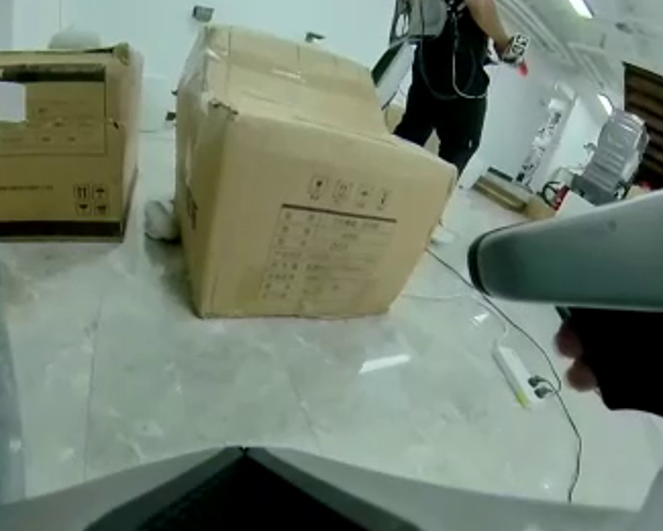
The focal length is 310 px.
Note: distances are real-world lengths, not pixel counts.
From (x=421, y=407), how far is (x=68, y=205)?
1.025 meters

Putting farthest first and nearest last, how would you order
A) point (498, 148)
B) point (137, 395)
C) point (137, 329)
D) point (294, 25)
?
point (498, 148)
point (294, 25)
point (137, 329)
point (137, 395)

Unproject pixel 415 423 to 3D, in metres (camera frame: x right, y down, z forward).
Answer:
(0.193, 0.330, 0.628)

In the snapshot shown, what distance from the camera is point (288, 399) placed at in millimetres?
557

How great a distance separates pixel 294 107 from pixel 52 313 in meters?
0.773

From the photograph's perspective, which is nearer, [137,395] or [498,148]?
[137,395]

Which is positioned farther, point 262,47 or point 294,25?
point 294,25

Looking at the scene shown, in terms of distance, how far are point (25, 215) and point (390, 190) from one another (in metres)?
0.926

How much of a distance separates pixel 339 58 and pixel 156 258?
2.692 feet

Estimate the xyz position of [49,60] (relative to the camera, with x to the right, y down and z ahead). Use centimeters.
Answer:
(-57.0, -48.9, 43.1)

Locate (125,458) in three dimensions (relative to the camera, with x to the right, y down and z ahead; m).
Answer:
(-0.290, 0.290, 0.331)

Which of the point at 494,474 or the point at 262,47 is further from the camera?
the point at 262,47

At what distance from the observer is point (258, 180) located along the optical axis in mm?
506

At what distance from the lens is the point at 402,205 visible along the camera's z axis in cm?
67.9

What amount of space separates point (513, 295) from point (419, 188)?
602 millimetres

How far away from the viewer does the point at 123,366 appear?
0.453 metres

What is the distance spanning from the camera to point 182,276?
2.386ft

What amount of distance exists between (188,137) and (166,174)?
772 mm

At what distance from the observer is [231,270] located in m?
0.590

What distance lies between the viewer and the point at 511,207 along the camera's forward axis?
4.166m

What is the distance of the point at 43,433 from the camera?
0.288 m

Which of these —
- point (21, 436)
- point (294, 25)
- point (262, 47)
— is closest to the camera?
point (21, 436)

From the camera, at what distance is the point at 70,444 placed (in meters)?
0.301
